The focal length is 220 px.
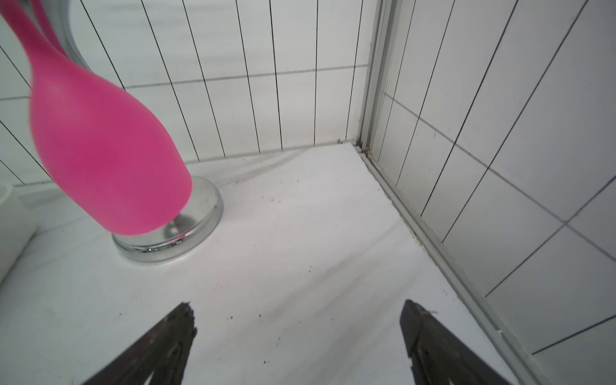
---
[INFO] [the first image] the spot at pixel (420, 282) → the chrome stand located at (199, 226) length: 287 mm.
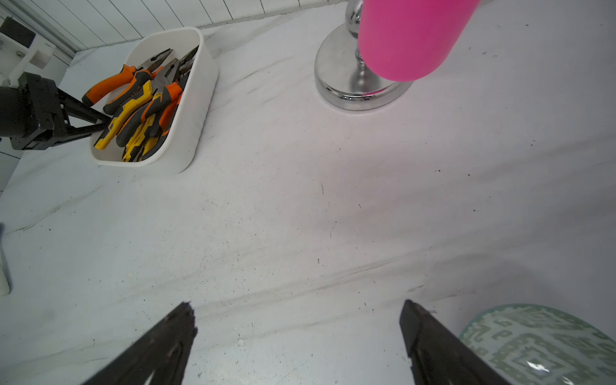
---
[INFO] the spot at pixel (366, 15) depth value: 167 mm.
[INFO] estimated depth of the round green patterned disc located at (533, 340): 178 mm.
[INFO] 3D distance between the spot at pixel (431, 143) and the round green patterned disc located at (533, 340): 195 mm.
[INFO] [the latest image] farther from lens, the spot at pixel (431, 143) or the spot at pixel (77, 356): The spot at pixel (77, 356).
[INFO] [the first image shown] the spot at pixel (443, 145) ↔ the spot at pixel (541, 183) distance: 119 mm.
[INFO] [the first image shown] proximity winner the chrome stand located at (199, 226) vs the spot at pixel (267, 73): The chrome stand located at (199, 226).
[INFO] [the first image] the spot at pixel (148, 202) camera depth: 170 mm.
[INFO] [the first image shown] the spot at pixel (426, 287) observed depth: 244 mm.
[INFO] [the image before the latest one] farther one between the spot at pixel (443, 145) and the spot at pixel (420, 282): The spot at pixel (443, 145).
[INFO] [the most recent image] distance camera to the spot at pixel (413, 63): 173 mm.
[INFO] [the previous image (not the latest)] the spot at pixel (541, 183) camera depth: 211 mm.
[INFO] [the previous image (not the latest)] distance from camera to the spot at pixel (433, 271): 259 mm.
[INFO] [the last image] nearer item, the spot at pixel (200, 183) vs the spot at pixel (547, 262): The spot at pixel (547, 262).
